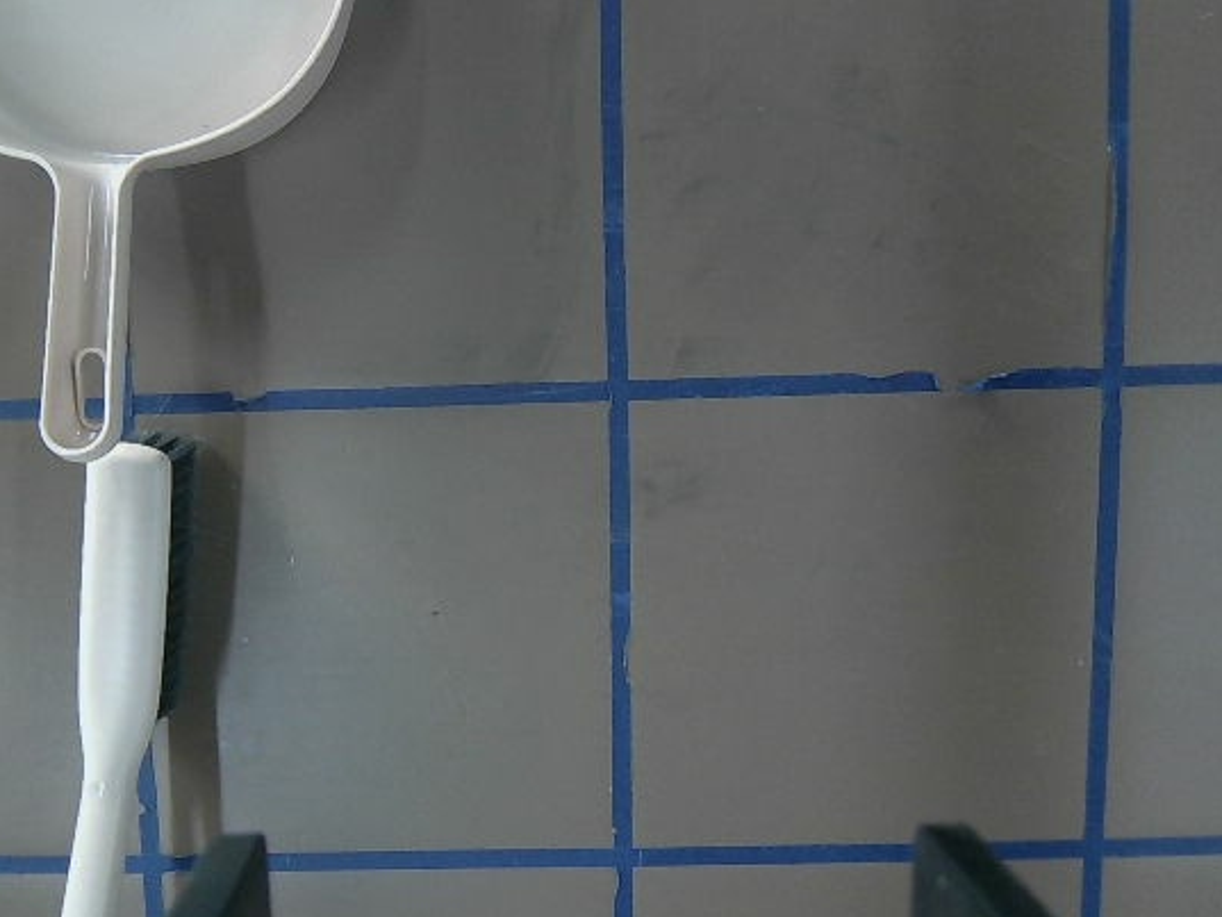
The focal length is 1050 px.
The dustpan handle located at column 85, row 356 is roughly 3.3 cm across.
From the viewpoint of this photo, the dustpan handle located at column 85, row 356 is 46.1 cm away.
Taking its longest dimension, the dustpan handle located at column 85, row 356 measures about 12.9 cm.
